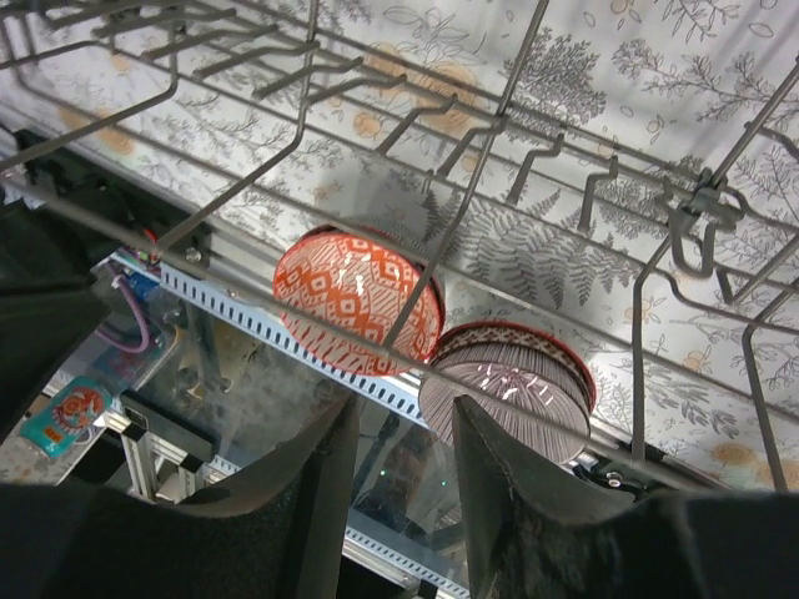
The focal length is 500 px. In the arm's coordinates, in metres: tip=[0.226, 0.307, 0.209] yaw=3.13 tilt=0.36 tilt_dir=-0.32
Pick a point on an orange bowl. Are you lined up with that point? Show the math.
Orange bowl: pixel (340, 277)
Where the gripper would land: (524, 118)
Gap right in the image ~ -0.113 m
Gap up in the image ~ -0.123 m
Image right, in the arm's axes = (cos(yaw), sin(yaw)) = (cos(3.13), sin(3.13)) = (-1.000, 0.012)
Image up, in the arm's axes = (-sin(yaw), cos(yaw)) = (-0.012, -1.000)
Move = gap right * image right + gap up * image up = -0.113 * (-1.000, 0.012) + (-0.123) * (-0.012, -1.000) = (0.114, 0.122) m
Target = tip + move = (0.226, 0.307) + (0.114, 0.122) = (0.340, 0.429) m
Distance to move = sqrt(0.114**2 + 0.122**2) = 0.167 m
Lined up (within 0.02 m)? 0.167 >= 0.02, so no
